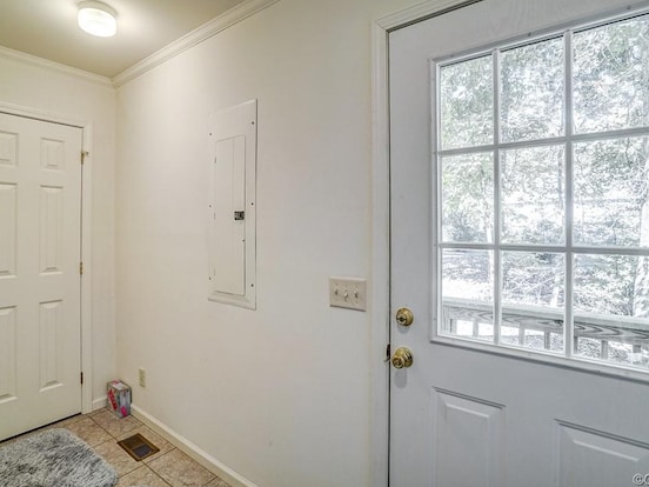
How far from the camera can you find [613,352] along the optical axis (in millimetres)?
877

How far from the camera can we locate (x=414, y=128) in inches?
45.8

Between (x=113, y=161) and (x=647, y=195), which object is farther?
(x=113, y=161)

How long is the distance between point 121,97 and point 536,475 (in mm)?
3236

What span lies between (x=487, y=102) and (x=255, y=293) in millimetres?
1268

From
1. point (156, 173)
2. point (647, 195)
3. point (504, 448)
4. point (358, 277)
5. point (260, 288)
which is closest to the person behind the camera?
point (647, 195)

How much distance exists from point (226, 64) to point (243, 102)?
287mm

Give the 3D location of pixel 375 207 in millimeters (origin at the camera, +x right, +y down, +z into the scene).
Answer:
(190, -133, 1239)

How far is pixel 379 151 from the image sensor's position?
4.03 feet

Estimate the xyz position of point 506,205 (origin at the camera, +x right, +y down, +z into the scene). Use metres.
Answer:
(0.56, -0.12, 1.02)

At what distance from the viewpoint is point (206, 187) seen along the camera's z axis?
1931mm

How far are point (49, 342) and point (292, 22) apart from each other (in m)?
2.60

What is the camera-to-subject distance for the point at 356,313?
52.1 inches

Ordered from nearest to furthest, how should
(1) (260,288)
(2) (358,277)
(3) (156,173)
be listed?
1. (2) (358,277)
2. (1) (260,288)
3. (3) (156,173)

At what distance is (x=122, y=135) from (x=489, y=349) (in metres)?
2.81

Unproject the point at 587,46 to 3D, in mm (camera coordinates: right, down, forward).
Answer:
(715, -536, 899)

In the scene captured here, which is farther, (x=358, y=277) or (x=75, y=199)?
(x=75, y=199)

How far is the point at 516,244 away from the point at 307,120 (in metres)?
0.96

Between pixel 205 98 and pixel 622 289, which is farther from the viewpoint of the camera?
pixel 205 98

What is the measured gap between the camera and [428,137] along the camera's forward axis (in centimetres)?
114

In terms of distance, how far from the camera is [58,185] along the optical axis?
2391 millimetres

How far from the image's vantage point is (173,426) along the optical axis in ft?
7.11

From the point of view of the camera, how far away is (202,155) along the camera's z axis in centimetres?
195
